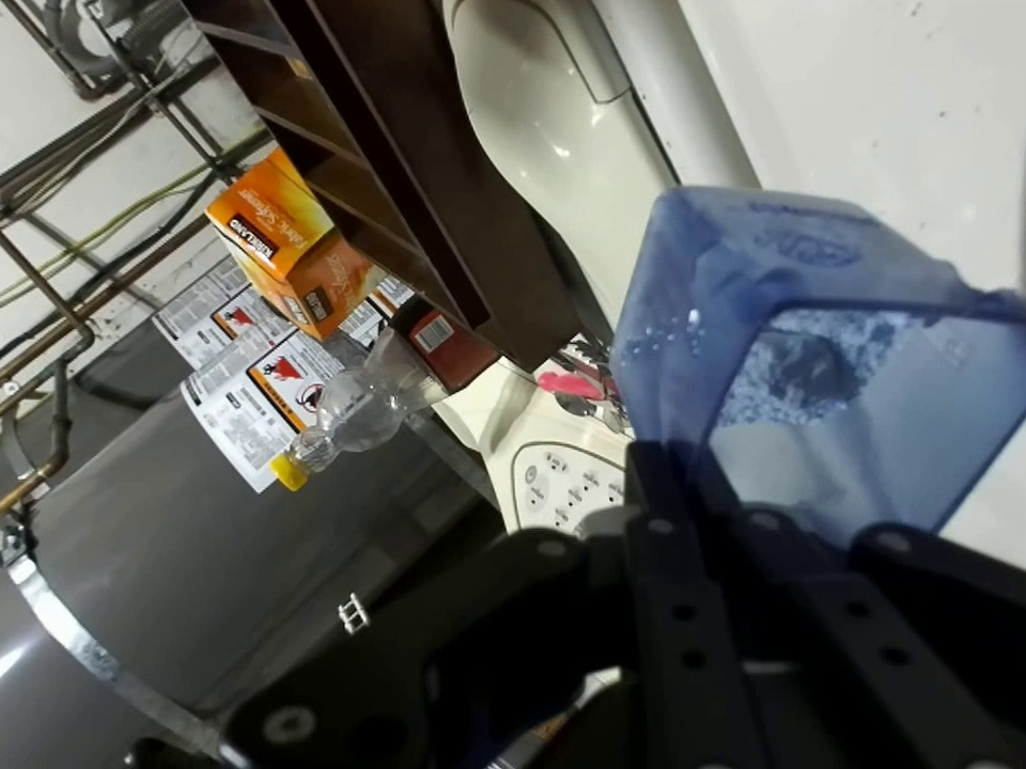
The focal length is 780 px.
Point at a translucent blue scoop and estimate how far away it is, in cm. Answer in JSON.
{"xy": [890, 386], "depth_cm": 16.3}
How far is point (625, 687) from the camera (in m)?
0.093
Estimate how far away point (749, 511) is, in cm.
13.0
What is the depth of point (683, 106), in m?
0.293
